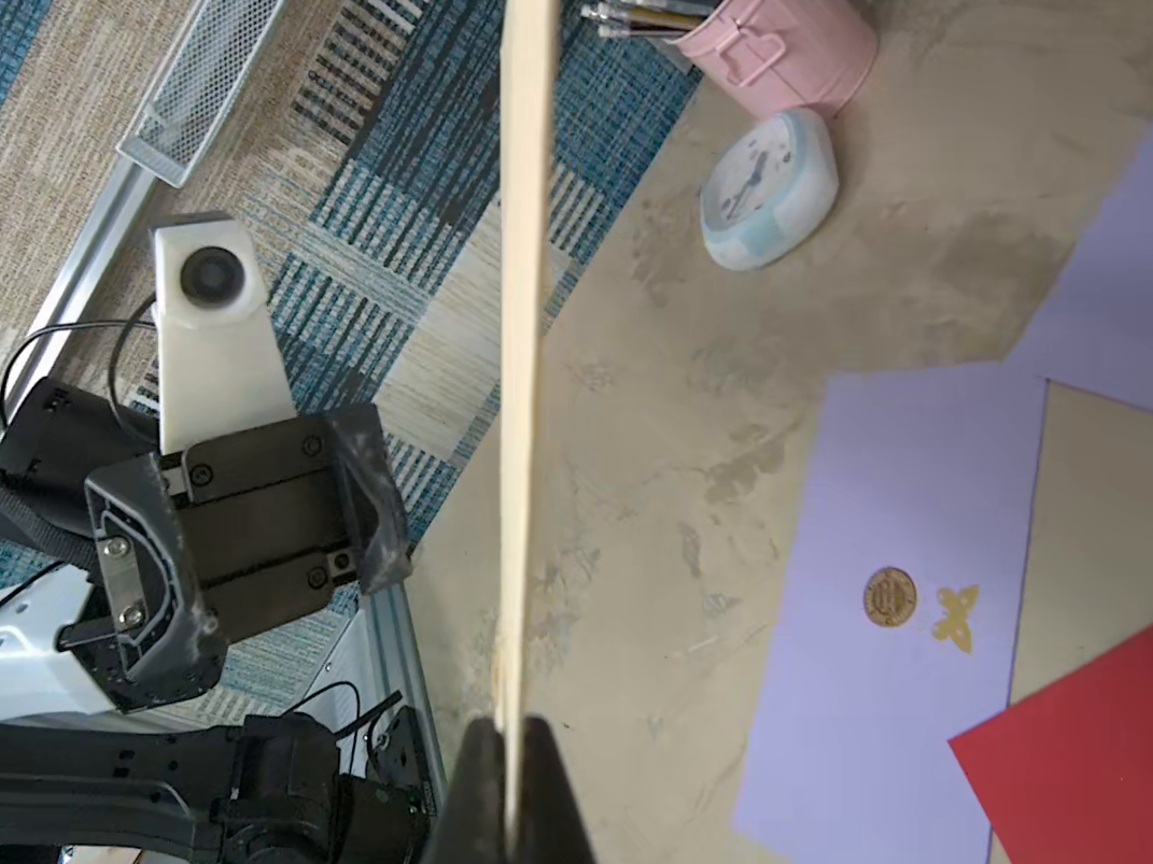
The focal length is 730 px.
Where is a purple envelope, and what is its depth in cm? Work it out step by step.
Location: (886, 654)
Endpoints: (773, 638), (1011, 668)
Apparent size = sqrt((1011 - 773)**2 + (668 - 638)**2) = 240 px
Physical size ~ 10.4 cm
Depth = focal length * physical size / apparent size = 730 * 10.4 / 240 = 31.6 cm
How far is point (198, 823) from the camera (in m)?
0.44
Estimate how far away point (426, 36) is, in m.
0.68
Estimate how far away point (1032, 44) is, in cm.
39.4
